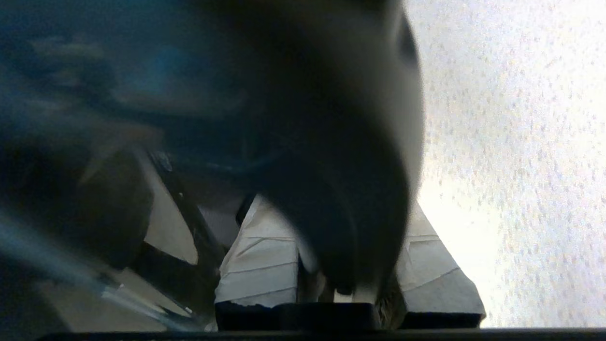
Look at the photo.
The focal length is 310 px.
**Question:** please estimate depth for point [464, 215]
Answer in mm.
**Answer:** About 231 mm from the camera.

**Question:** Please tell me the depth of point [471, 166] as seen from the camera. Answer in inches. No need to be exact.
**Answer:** I'd estimate 10 in.

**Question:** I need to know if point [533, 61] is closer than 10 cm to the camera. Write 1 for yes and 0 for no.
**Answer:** 0

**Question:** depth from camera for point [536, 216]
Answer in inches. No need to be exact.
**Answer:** 9 in, roughly.

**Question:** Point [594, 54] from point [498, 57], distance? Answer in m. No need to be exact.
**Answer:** ~0.08 m

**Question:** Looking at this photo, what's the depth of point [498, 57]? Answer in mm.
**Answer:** The camera is 305 mm from point [498, 57].

